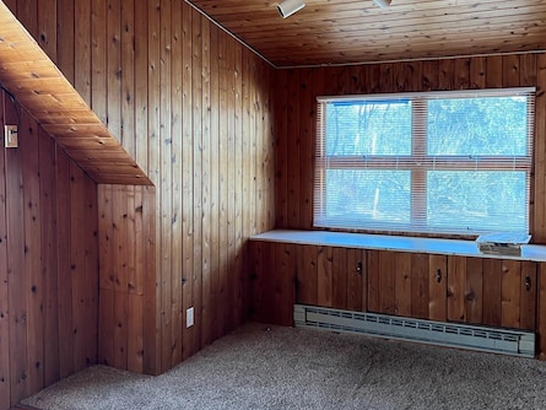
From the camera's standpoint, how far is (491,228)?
416cm

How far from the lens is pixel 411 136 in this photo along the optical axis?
437 cm

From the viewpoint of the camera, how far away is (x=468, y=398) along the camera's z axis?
3.03 metres

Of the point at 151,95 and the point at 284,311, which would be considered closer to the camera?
the point at 151,95

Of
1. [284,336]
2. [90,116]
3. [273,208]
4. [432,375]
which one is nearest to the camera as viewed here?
[90,116]

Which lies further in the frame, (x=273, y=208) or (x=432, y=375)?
(x=273, y=208)

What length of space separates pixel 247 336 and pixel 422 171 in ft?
6.46

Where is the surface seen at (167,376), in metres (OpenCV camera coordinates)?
(-0.66, 1.08, 3.36)

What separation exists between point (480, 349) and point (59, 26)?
3.39 metres

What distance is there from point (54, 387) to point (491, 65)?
382 cm

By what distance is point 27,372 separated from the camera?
10.1 feet

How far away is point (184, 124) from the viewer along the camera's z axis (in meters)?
3.53

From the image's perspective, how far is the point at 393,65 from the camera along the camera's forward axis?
14.3 ft

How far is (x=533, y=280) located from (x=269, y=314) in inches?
80.1

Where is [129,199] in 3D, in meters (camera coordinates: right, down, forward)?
(-0.91, -0.04, 3.34)

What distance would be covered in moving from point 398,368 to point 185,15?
2.74 metres

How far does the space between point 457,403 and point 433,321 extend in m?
0.95

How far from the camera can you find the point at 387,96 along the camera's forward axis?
14.4 feet

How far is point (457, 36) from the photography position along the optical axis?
12.2ft

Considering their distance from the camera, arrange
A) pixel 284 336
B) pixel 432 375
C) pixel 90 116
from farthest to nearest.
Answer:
pixel 284 336
pixel 432 375
pixel 90 116

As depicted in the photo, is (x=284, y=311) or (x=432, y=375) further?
(x=284, y=311)

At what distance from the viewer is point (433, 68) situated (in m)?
4.23

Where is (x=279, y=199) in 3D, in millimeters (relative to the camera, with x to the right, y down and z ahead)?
(58, -54, 4874)
